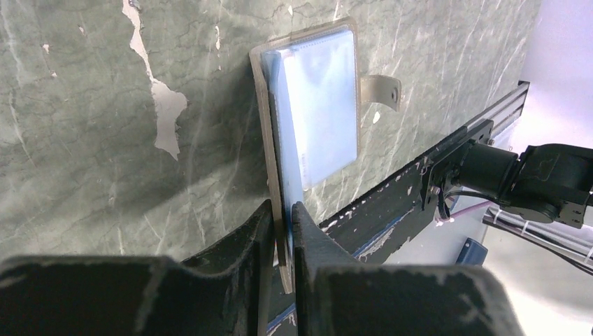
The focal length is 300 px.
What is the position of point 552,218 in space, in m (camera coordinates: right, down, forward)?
(0.282, 0.053, 0.327)

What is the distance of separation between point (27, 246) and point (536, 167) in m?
0.444

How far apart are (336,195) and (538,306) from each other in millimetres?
1006

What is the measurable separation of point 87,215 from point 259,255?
0.310 ft

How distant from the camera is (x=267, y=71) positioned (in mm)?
153

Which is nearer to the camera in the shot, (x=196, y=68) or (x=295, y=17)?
(x=196, y=68)

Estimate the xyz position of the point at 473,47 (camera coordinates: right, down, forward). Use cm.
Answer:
(20.8, -14.3, 35.0)

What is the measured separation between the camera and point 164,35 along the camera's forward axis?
131 mm

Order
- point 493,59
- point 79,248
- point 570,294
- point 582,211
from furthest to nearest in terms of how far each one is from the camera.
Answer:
point 570,294 > point 493,59 > point 582,211 > point 79,248

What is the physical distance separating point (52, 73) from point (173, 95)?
4.5 centimetres

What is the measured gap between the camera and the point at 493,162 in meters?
0.381

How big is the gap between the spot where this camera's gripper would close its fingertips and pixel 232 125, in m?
0.055

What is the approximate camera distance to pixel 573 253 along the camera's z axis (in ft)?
1.930

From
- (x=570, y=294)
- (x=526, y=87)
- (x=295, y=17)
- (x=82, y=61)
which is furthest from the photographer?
(x=570, y=294)

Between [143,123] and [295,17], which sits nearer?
[143,123]

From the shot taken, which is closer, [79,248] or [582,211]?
[79,248]

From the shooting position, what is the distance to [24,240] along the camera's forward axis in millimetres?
121

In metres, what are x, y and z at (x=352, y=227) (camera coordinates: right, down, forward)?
(0.056, 0.057, 0.297)

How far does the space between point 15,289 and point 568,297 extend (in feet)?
3.844

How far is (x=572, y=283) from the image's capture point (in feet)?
2.667

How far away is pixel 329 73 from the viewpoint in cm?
19.3

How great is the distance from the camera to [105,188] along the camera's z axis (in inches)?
5.33

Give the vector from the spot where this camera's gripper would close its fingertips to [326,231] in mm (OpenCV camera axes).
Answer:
(33, 36, 116)

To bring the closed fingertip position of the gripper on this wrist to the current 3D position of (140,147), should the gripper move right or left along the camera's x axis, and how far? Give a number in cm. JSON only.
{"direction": "left", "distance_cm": 6.6}

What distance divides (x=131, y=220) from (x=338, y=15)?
171mm

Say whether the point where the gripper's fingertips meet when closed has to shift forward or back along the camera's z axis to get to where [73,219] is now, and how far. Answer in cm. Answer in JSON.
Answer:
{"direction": "back", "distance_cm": 1.9}

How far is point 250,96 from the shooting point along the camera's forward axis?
0.171 metres
